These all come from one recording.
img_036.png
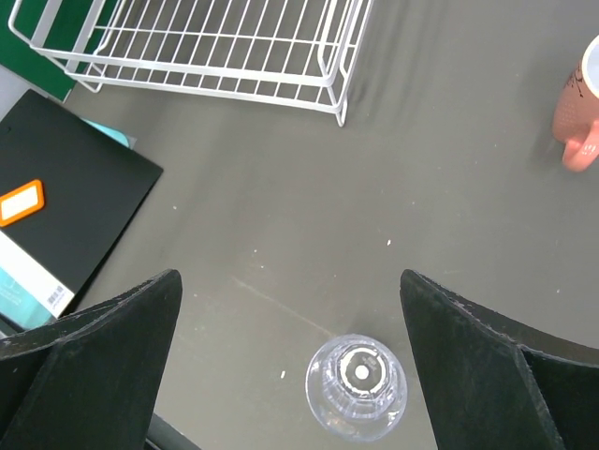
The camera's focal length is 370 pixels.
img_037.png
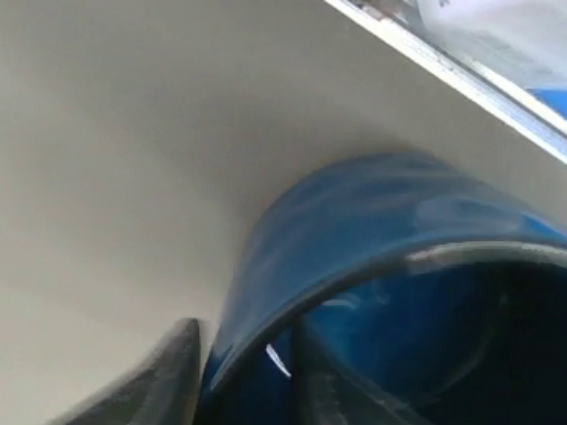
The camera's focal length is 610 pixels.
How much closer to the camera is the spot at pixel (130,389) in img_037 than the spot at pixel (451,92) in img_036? 33 centimeters
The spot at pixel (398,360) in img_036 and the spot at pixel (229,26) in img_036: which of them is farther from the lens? The spot at pixel (229,26) in img_036
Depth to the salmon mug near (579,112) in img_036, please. 32 centimeters
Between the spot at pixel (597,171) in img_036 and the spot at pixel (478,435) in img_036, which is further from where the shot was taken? The spot at pixel (597,171) in img_036
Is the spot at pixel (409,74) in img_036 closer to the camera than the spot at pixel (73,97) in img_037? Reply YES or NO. NO
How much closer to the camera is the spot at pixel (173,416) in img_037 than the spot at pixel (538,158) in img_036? 29 centimeters
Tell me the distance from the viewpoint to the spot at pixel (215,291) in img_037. 18 centimeters
